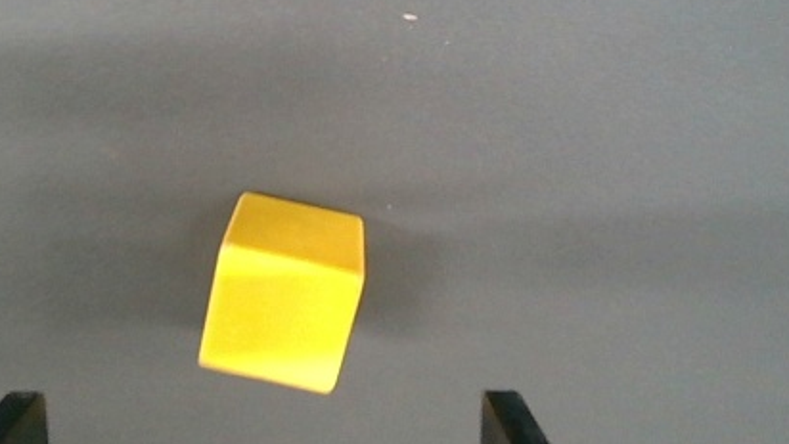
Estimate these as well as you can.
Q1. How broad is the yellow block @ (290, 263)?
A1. Around 46mm, I'd say.

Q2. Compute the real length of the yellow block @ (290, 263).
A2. around 66mm

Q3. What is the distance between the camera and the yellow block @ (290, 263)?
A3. It's roughly 239mm from the lens.

